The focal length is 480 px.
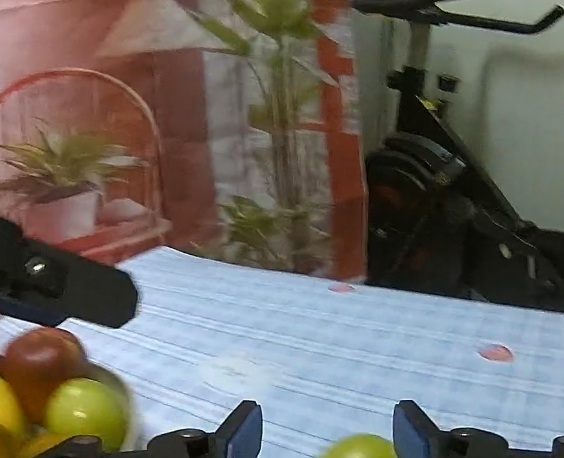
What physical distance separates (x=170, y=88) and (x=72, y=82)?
0.204 meters

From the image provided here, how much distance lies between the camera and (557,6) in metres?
0.927

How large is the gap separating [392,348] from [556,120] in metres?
1.057

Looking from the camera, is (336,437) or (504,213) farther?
(504,213)

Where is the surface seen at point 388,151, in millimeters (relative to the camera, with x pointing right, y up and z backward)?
(279, 210, -1257)

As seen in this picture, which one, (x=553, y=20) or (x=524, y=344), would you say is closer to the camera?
(x=524, y=344)

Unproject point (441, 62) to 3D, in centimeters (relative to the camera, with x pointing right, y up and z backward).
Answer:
(48.4, 53.2, -138.9)

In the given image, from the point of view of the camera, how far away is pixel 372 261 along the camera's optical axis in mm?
1362

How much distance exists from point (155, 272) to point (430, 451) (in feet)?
1.694

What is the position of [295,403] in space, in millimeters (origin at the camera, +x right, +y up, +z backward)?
(7, -108, -287)

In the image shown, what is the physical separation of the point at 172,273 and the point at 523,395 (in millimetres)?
416

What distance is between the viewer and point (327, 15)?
1.090 m

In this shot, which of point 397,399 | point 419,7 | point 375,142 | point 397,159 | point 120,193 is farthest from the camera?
point 375,142

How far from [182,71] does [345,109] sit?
0.417 meters

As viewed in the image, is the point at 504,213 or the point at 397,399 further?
the point at 504,213

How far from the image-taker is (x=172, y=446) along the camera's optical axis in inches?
3.36

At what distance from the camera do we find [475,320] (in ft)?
1.213

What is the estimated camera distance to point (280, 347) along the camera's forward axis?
36.0 cm

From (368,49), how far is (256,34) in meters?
0.632

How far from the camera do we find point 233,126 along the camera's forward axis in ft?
3.413

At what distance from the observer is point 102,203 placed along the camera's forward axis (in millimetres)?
928

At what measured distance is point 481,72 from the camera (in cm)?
128.3

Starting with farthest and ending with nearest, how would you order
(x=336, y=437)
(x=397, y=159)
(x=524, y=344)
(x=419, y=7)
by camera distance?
(x=397, y=159)
(x=419, y=7)
(x=524, y=344)
(x=336, y=437)
